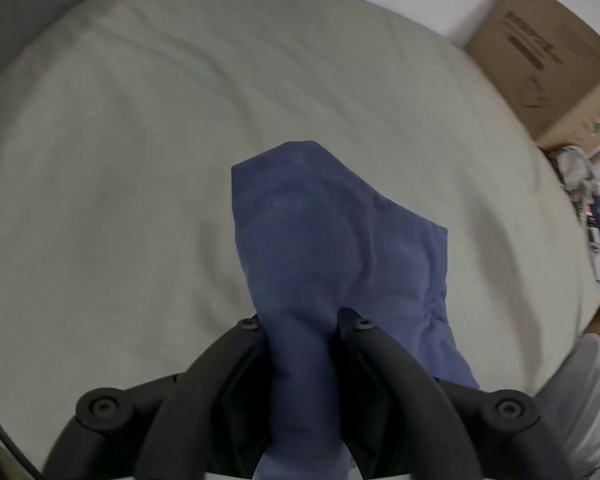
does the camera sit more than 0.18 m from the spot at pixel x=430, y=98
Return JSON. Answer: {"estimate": true}
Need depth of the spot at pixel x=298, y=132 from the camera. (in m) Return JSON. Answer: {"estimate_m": 0.264}
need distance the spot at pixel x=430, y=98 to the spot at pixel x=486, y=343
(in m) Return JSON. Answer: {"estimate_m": 0.436}
